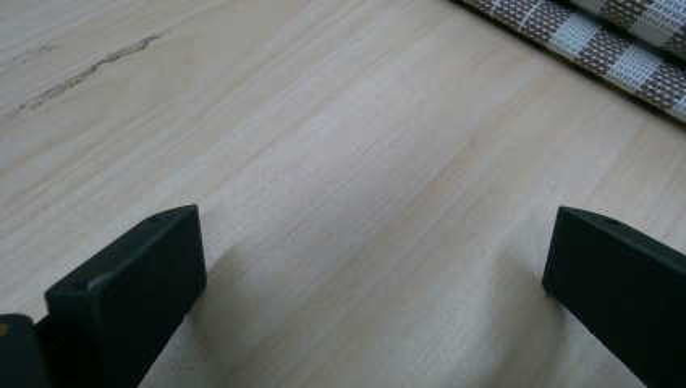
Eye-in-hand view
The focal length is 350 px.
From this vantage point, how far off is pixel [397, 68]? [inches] 5.3 in
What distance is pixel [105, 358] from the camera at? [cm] 5.3 cm
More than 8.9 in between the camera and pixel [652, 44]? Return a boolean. False
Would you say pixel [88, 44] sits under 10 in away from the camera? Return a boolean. True
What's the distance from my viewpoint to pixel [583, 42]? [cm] 12.9 cm
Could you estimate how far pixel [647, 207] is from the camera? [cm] 11.0 cm
